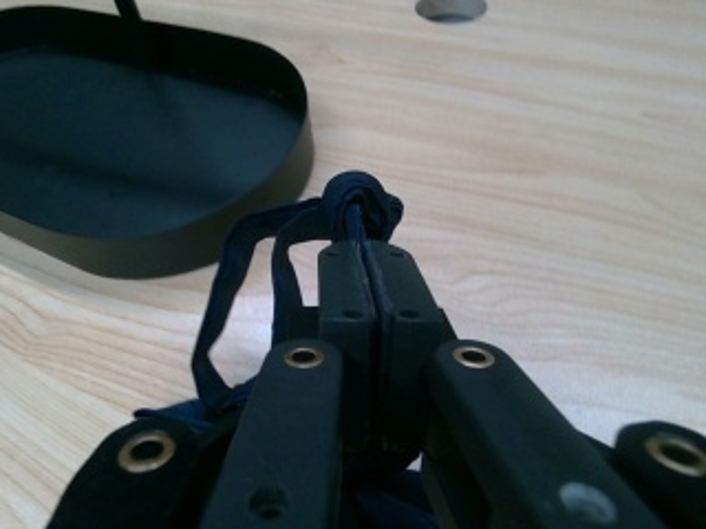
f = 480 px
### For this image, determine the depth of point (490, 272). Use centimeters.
20.5cm

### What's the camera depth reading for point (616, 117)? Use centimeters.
26.0cm

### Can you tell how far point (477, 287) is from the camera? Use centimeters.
20.0cm

